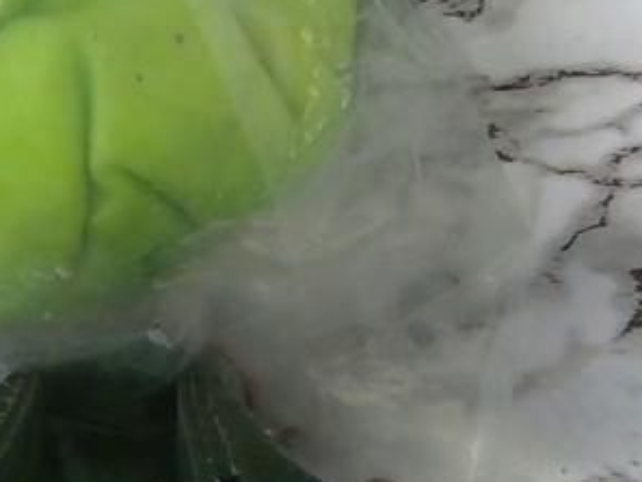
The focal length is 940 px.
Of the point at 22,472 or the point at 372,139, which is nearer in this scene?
the point at 22,472

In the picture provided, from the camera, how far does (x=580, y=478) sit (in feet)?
0.491

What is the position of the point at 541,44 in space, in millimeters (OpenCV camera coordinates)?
(27, -24, 124)

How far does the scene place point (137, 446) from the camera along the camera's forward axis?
14.8 cm

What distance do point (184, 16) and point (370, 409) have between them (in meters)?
0.080

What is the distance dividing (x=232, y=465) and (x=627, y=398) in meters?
0.066

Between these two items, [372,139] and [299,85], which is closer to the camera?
[299,85]

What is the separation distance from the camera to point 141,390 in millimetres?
149

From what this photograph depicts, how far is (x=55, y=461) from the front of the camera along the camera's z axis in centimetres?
14.2

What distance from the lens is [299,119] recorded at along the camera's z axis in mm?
109

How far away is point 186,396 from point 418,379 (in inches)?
1.62

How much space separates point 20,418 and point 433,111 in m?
0.069

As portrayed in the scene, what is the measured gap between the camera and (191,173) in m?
0.105

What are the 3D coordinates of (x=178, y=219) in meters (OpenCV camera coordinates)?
(-0.017, -0.002, 0.107)

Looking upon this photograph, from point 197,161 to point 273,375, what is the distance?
0.215 feet

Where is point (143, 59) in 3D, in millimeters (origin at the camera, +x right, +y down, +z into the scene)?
(-20, -20, 101)

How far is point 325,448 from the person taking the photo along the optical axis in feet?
0.543

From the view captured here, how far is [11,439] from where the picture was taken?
0.351ft

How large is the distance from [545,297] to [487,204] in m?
0.016

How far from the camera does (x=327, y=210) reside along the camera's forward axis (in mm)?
144
